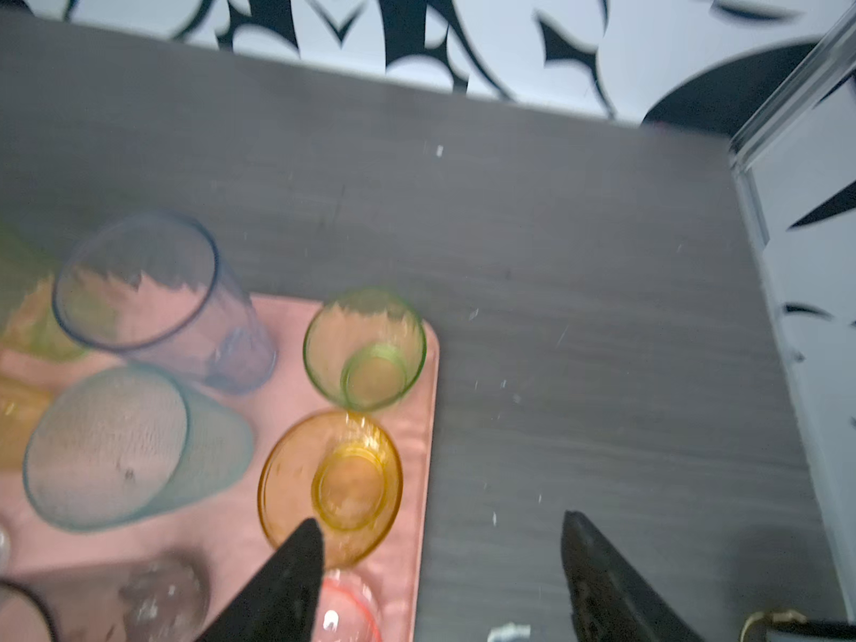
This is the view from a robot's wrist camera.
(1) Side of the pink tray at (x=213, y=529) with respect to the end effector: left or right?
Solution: Left
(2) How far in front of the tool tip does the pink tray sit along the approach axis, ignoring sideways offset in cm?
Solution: 11.9 cm
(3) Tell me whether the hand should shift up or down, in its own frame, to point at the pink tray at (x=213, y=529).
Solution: Down
